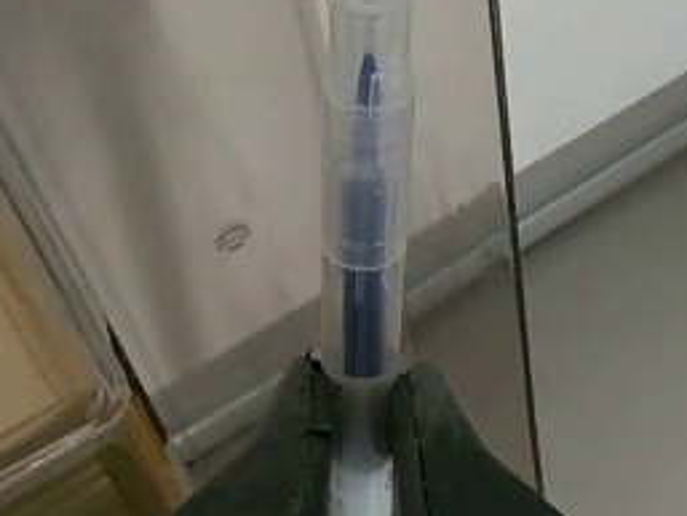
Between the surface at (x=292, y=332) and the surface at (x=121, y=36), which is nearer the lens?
the surface at (x=121, y=36)
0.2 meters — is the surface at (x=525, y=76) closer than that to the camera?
no
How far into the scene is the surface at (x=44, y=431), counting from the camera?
~0.244 meters
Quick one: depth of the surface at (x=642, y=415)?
~0.330 meters
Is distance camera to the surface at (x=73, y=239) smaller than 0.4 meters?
yes
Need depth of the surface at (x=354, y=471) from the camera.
~0.132 meters
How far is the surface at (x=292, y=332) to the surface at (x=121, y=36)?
~0.101 meters
